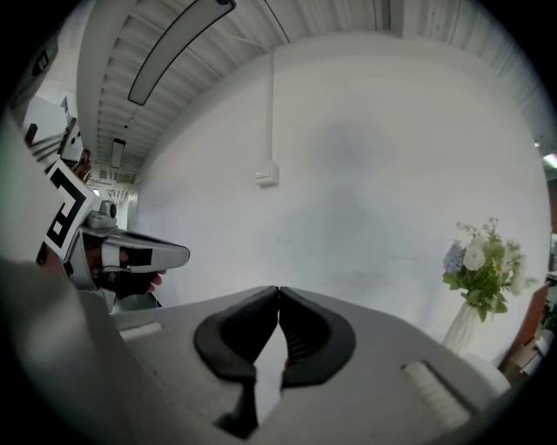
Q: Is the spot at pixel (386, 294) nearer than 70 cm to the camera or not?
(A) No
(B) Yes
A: (B) Yes
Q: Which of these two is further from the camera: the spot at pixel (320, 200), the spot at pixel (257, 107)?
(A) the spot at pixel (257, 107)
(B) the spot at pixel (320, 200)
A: (A) the spot at pixel (257, 107)
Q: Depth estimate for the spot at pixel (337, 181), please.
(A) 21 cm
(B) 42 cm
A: (B) 42 cm
